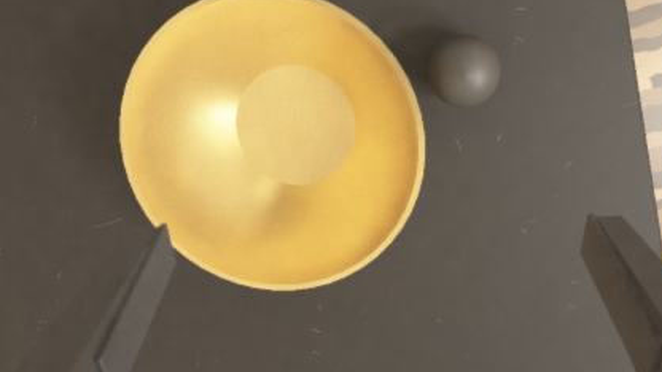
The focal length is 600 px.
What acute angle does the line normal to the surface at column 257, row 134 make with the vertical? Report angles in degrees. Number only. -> 0
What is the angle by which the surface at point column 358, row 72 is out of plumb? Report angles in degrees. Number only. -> 43
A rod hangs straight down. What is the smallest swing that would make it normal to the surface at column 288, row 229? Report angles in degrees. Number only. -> 49
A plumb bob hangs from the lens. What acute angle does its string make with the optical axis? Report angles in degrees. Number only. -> 20
